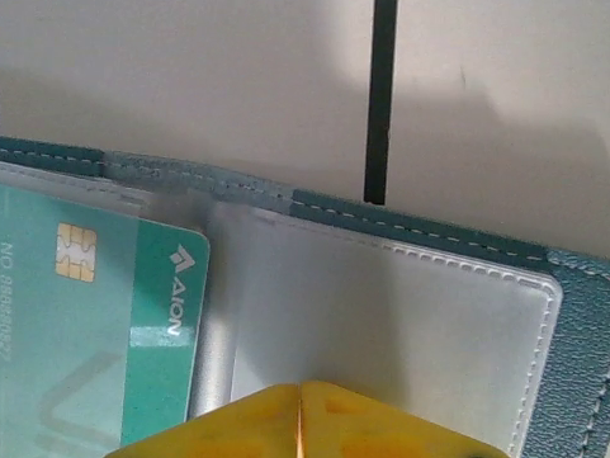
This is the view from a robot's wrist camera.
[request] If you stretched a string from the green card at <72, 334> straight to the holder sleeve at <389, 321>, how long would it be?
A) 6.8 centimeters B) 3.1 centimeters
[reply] A
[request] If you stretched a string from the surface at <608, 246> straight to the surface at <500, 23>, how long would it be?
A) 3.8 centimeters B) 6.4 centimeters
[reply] A
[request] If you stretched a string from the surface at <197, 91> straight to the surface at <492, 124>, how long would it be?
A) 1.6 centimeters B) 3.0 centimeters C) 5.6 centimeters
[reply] C
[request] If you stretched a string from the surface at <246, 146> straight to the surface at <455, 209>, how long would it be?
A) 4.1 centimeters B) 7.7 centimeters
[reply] A
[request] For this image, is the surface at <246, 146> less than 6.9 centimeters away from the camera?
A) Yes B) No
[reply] B
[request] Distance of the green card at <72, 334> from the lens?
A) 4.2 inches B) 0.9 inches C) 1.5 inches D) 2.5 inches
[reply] A
